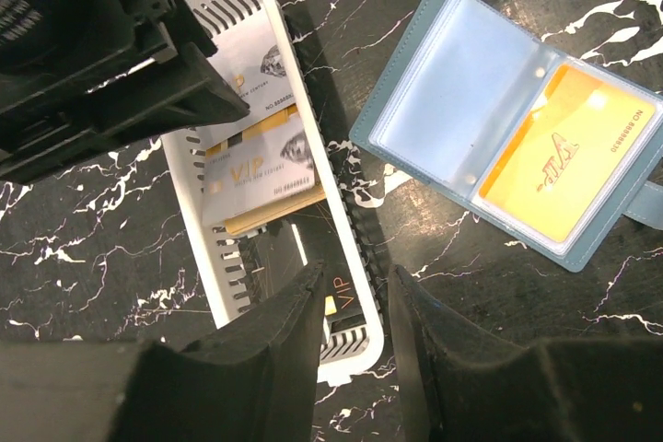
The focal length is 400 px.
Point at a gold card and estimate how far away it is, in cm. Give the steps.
Position in the image: (587, 120)
Edges: (521, 221), (610, 85)
Span in pixels = √((610 - 521)² + (221 - 85)²) = 163 px
True span ≈ 8.6 cm
Depth = focal length · true span / span in pixels = 400 · 8.6 / 163 = 21.1 cm
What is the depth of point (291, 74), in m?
0.24
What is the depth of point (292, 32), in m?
0.28
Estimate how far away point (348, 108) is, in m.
0.27
